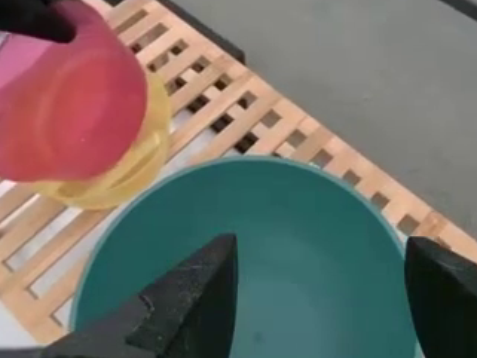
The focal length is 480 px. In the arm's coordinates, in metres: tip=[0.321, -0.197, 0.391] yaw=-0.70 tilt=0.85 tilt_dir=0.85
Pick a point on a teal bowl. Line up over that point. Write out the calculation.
Teal bowl: pixel (254, 201)
Where the gripper would land: (289, 352)
Gap right in the picture ≈ -0.020 m
Gap up in the picture ≈ 0.073 m
Picture right, in the arm's axes = (cos(yaw), sin(yaw)) = (cos(-0.70), sin(-0.70)) = (0.765, -0.644)
Picture up, in the arm's axes = (-sin(yaw), cos(yaw)) = (0.644, 0.765)
Move = gap right · picture right + gap up · picture up = -0.020 · (0.765, -0.644) + 0.073 · (0.644, 0.765) = (0.032, 0.069) m
New position = tip + move = (0.321, -0.197) + (0.032, 0.069) = (0.353, -0.128) m
Length of the move = √(0.032² + 0.069²) = 0.076 m
Lined up before moving (within 0.02 m)? 0.076 ≥ 0.02, so no
